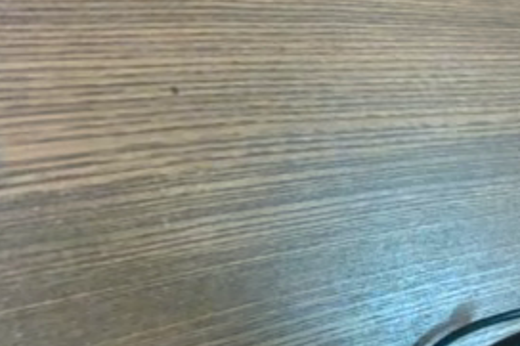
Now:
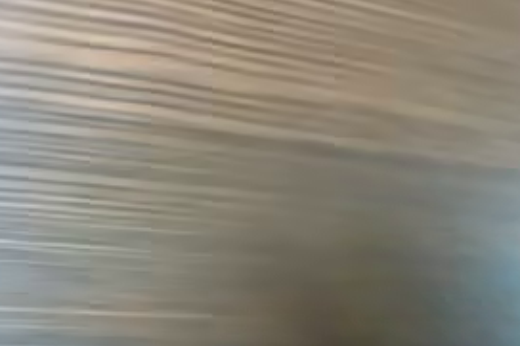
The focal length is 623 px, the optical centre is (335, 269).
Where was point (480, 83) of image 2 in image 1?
[111, 108]
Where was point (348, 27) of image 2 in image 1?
out of view
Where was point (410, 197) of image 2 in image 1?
[66, 231]
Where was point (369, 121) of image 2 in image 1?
[2, 171]
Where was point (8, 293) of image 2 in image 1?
out of view
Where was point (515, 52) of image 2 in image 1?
[140, 72]
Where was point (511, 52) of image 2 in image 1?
[136, 73]
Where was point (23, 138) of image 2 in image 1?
out of view
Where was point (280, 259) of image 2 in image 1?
out of view
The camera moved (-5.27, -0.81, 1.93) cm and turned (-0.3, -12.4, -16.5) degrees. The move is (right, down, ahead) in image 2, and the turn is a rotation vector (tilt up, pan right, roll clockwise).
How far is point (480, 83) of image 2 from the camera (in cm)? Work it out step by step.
In image 1: (111, 108)
Lens distortion: small
Corrected for the turn = (111, 108) rotated by (0.3, 12.4, 16.5) degrees = (304, 76)
Shift in x = 304 - 480 = -176 px
Pixels from centre = 304 - 335 = -31 px
Depth = (focal length × move right - pixels from centre × move ahead) / shift = (623 × (-5.27) - (-31) × 1.93) / (-176) = (-3283.21 - (-59.83)) / (-176) = -3223.38 / (-176) = 18.3 cm
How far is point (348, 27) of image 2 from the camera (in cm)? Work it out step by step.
In image 1: out of view, so can't triangulate
Depth ≈ 16.9 cm
